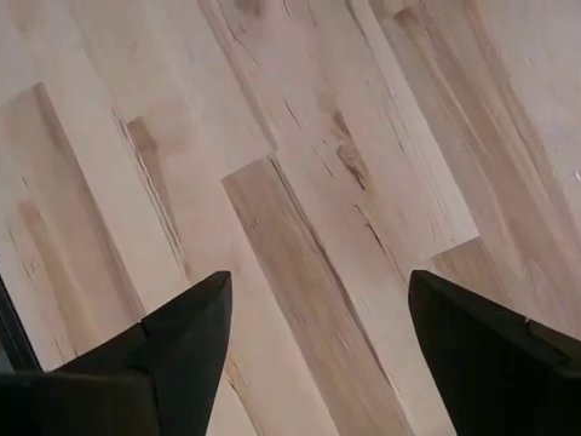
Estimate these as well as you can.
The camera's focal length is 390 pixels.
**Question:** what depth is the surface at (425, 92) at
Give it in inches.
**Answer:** 9

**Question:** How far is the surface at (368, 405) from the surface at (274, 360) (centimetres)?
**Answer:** 7

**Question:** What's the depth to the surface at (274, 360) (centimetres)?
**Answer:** 26

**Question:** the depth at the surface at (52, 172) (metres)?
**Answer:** 0.28

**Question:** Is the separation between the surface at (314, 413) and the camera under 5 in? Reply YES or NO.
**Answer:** NO.

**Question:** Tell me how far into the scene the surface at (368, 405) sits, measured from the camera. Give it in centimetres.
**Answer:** 25

